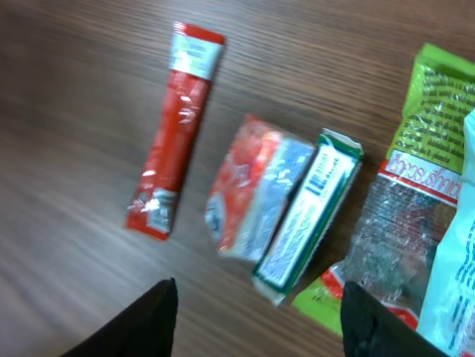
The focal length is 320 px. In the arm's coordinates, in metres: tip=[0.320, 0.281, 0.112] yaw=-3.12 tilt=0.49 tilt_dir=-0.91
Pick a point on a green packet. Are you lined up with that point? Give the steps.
Green packet: at (326, 183)
Where the gripper would land: (306, 234)
Offset right in the picture ~ 0.011 m
Offset up in the picture ~ 0.028 m
Picture right, in the arm's axes = (cos(yaw), sin(yaw)) = (cos(-3.12), sin(-3.12)) = (-1.000, -0.022)
Picture up, in the arm's axes = (-sin(yaw), cos(yaw)) = (0.022, -1.000)
Move = offset right * picture right + offset up * picture up = 0.011 * (-1.000, -0.022) + 0.028 * (0.022, -1.000) = (-0.010, -0.028) m
New position = tip + move = (0.320, 0.281) + (-0.010, -0.028) = (0.310, 0.253) m
Distance to move = sqrt((-0.010)**2 + (-0.028)**2) = 0.030 m
Lined up (within 0.02 m)? 0.030 >= 0.02, so no
